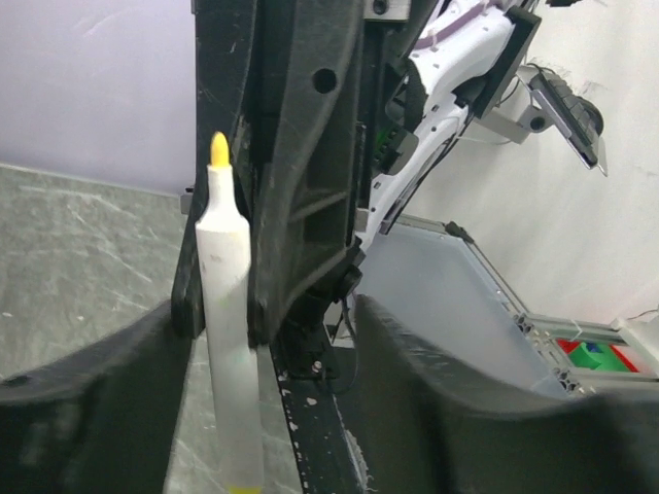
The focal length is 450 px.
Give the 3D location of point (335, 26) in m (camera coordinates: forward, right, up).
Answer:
(0.136, 0.001, 0.068)

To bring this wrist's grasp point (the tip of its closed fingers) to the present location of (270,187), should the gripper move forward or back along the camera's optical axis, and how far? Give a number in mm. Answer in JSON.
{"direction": "back", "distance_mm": 28}

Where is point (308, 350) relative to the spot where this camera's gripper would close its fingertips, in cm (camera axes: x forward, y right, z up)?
(39.9, -0.9, -10.9)

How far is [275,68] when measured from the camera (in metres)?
0.149

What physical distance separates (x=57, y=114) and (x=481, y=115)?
56.6 cm

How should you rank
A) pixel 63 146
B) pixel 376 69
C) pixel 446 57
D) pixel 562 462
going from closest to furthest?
pixel 562 462
pixel 376 69
pixel 446 57
pixel 63 146

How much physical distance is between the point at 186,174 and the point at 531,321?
668mm

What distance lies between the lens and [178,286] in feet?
0.373

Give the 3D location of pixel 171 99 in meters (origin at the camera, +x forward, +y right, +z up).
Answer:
(0.642, -0.235, 0.219)

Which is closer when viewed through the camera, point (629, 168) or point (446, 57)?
point (446, 57)

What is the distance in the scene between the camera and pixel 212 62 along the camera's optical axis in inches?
5.28

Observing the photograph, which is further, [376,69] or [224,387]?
[376,69]

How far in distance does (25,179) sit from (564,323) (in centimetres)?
94.6

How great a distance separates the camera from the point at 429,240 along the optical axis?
951 mm

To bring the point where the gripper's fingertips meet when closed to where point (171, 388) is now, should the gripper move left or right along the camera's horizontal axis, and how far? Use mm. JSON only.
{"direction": "left", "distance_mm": 23}

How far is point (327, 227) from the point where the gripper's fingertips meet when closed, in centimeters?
3.3

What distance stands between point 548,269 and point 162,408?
5.694 feet

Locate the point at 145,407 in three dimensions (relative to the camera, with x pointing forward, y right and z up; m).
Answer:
(0.093, -0.040, -0.035)

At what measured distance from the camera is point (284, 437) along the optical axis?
0.448 m

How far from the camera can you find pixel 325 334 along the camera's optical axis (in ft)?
1.914

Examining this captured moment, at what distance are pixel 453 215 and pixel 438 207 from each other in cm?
7.2

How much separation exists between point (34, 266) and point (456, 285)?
0.686 meters

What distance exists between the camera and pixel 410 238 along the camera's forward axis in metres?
0.922

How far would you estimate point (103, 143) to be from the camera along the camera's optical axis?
65.2 cm

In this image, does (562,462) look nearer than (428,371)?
Yes

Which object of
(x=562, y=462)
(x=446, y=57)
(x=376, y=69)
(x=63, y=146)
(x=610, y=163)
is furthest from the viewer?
(x=610, y=163)

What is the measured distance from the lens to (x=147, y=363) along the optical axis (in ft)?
0.308
